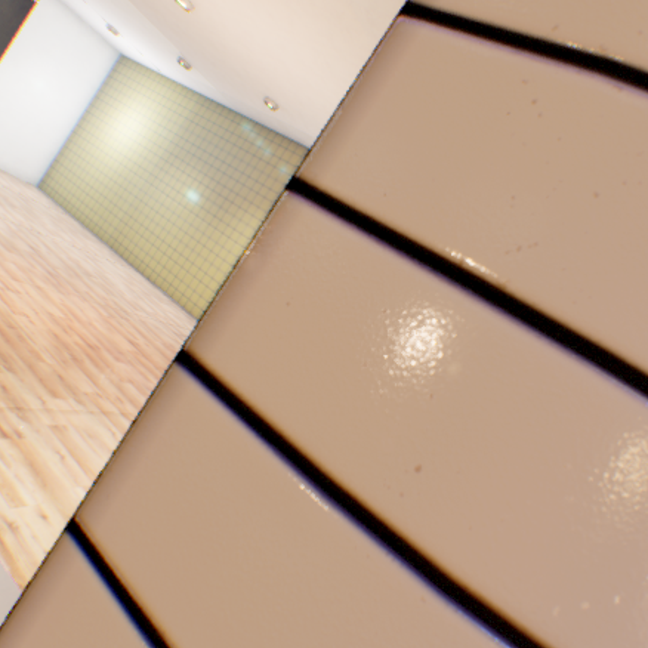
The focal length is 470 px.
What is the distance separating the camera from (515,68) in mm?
538

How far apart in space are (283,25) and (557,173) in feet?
19.9

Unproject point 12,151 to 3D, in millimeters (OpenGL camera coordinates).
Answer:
(-8092, 4535, -13258)

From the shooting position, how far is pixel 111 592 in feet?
2.08

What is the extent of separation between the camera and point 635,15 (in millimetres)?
489

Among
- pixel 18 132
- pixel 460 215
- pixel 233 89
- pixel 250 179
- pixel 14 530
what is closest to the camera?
pixel 460 215

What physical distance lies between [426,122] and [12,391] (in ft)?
15.0

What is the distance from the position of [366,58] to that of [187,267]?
716 centimetres

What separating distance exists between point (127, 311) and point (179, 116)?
21.2 ft

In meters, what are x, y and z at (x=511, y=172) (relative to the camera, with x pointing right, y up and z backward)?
(0.21, 0.17, -0.51)

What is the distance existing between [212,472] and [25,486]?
10.9 feet

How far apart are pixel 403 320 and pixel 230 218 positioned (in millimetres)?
10743

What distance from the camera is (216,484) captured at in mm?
599

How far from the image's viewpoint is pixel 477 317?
1.64ft

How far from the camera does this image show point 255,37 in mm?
6425

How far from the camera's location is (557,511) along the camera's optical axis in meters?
0.45

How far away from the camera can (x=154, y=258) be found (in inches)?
455

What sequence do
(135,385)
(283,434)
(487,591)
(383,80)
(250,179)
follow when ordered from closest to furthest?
1. (487,591)
2. (283,434)
3. (383,80)
4. (135,385)
5. (250,179)

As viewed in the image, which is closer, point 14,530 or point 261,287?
point 261,287

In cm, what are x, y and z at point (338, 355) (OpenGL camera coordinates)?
(2, -4, -56)

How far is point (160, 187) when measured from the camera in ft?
39.4

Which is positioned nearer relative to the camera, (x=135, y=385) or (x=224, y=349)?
(x=224, y=349)

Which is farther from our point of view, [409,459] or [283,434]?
[283,434]
